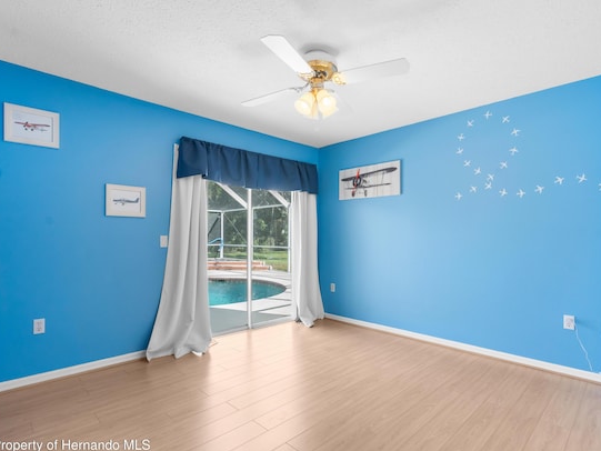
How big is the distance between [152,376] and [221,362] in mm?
593

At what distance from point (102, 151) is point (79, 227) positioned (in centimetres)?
71

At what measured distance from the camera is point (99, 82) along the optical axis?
9.44 ft

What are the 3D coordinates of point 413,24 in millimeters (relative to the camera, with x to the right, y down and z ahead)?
(721, -1274, 2089)

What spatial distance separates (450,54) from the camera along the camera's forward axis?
7.92 feet

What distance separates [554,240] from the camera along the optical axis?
2.87 meters

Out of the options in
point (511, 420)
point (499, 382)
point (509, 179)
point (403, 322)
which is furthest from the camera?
point (403, 322)

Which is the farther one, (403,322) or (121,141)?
(403,322)

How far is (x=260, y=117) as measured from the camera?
3.68 metres

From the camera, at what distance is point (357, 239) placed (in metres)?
4.41

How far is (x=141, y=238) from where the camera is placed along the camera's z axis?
3.20 metres

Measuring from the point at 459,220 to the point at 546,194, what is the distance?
78 centimetres

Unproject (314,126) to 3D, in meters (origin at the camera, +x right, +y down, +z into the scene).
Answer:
(0.18, -1.20, 3.98)

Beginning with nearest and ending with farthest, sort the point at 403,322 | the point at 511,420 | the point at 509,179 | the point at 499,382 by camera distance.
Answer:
the point at 511,420 < the point at 499,382 < the point at 509,179 < the point at 403,322

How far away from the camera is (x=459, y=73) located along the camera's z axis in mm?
2686

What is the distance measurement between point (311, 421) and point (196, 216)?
89.6 inches

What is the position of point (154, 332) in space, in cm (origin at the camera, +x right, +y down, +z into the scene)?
(-142, 105, 319)

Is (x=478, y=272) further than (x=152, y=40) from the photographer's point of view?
Yes

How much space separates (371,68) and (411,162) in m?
2.02

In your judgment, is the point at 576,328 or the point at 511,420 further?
the point at 576,328

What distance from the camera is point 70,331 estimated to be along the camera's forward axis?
2.78 metres

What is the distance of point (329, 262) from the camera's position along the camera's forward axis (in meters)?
4.76

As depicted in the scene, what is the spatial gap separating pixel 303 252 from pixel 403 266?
136 centimetres
